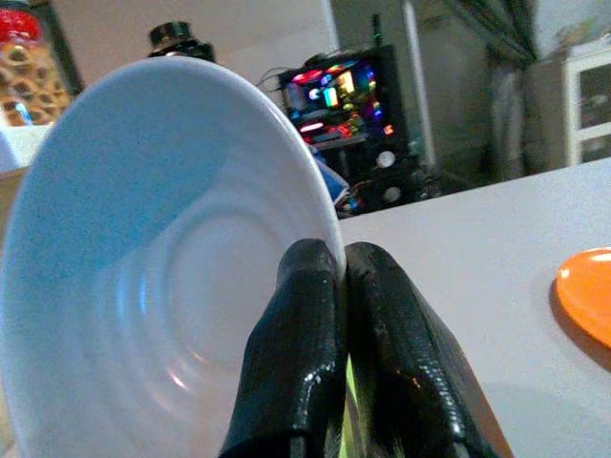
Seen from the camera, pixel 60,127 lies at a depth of 13.4 cm.
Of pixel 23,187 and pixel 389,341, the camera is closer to pixel 389,341.
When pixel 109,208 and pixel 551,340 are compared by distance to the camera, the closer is pixel 109,208.
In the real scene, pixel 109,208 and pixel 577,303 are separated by 42.1 cm, point to point.
